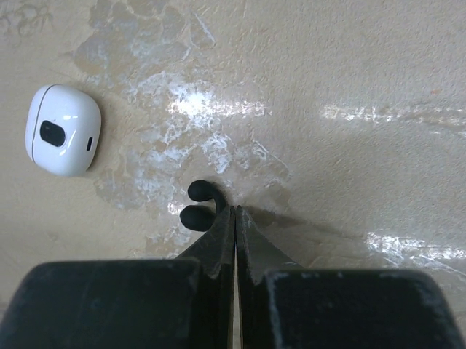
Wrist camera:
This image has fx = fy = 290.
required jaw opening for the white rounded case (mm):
42
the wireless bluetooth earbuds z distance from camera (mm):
157
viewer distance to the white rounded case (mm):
160
